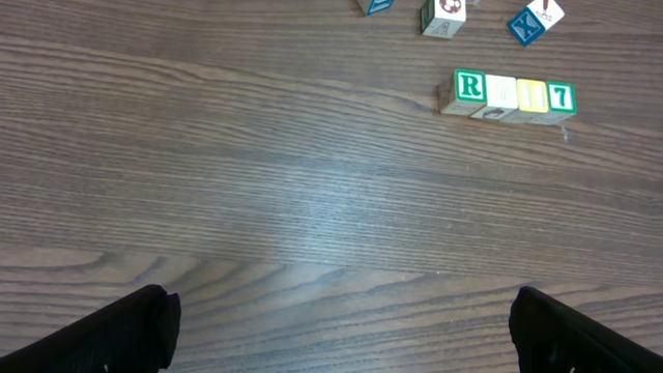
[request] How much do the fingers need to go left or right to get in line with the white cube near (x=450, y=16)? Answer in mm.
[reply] 106 mm right
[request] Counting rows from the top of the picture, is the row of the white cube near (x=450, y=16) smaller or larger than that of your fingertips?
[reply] Smaller
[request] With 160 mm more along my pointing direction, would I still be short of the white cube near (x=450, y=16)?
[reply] Yes
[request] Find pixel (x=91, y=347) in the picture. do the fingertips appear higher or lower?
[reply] Higher
